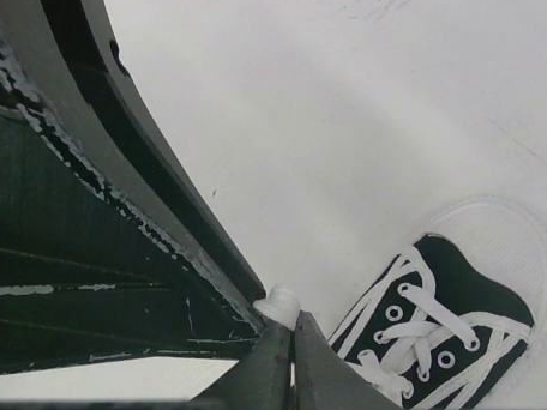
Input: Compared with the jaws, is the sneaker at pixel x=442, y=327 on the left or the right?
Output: right
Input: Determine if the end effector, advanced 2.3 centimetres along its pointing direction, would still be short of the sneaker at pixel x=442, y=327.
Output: yes
